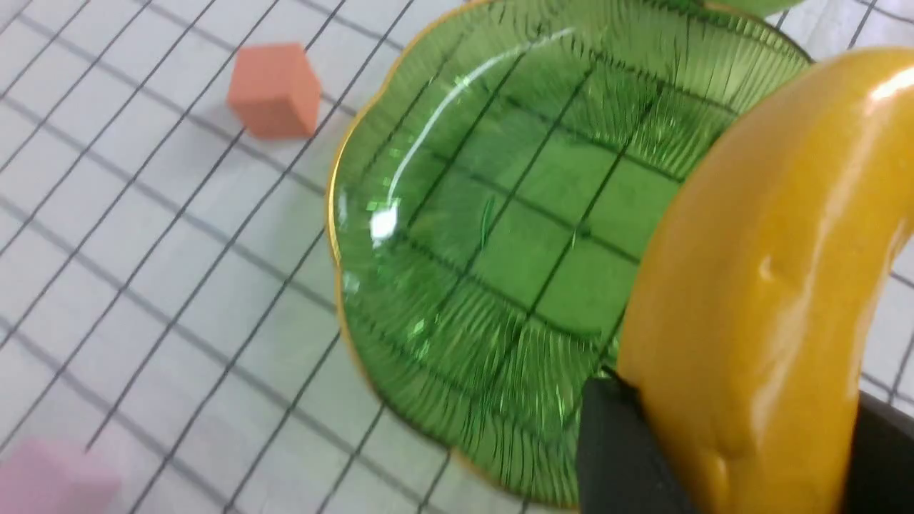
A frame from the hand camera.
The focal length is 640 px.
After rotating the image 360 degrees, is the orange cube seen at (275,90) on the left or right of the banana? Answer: left
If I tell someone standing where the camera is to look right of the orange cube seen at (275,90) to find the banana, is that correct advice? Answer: yes
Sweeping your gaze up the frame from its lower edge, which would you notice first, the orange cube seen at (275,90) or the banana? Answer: the banana
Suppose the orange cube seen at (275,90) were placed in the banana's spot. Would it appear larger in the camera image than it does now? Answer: yes
